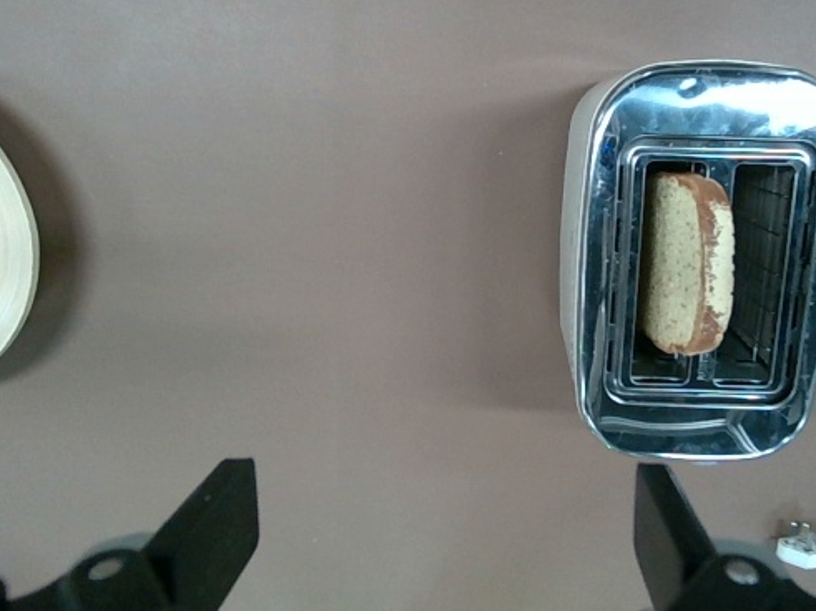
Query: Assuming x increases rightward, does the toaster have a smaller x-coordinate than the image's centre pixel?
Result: No.
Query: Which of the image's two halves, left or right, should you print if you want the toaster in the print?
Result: Right.
